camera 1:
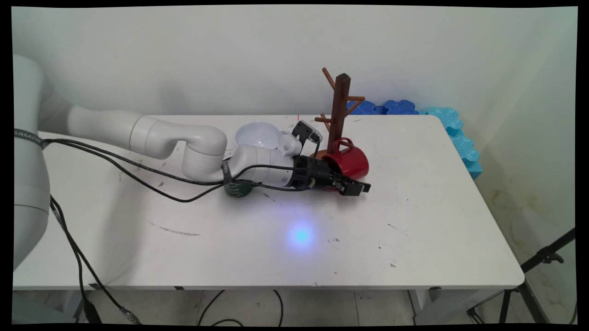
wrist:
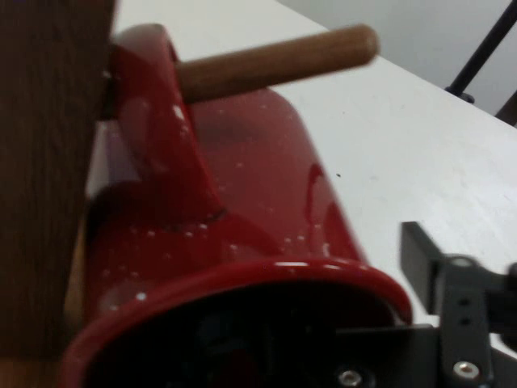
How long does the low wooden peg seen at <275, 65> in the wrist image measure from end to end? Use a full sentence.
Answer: End to end, the low wooden peg seen at <275, 65> in the wrist image spans about 4.6 centimeters.
